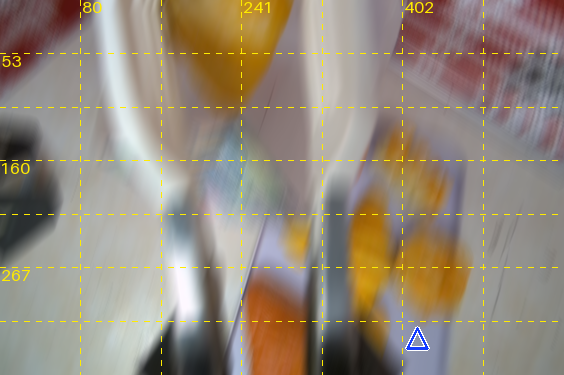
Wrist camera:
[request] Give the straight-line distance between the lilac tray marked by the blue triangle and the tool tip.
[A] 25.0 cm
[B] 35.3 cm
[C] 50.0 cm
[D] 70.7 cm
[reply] [B]
